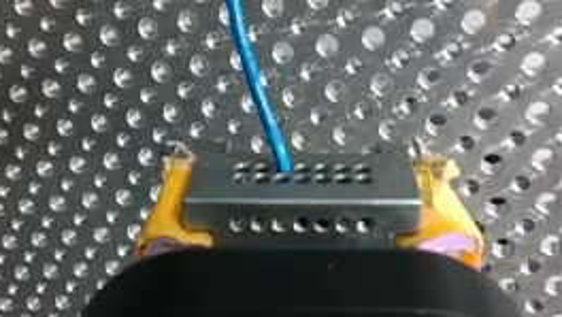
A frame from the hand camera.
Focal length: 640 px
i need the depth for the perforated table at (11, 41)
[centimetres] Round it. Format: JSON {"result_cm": 32}
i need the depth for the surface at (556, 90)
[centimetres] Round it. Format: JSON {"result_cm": 25}
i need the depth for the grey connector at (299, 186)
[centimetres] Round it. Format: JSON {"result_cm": 11}
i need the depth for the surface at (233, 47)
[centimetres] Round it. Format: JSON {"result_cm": 28}
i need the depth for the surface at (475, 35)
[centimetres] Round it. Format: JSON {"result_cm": 25}
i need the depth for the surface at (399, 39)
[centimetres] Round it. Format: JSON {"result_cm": 26}
